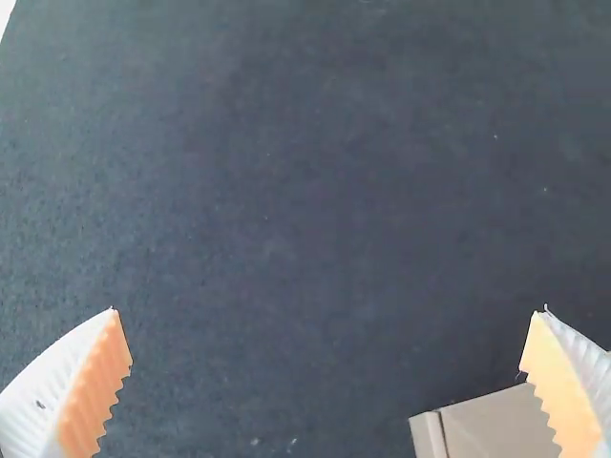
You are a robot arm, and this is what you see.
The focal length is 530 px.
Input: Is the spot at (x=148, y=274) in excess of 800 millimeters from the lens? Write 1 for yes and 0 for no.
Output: 0
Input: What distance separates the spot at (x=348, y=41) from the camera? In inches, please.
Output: 17.8 inches
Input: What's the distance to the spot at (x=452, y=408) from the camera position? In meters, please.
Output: 0.243 meters
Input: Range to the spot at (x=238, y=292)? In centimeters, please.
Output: 36.4 centimeters
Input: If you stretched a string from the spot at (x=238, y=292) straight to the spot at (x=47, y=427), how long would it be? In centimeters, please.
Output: 28.4 centimeters
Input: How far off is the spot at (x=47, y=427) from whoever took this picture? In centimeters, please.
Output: 8.0 centimeters
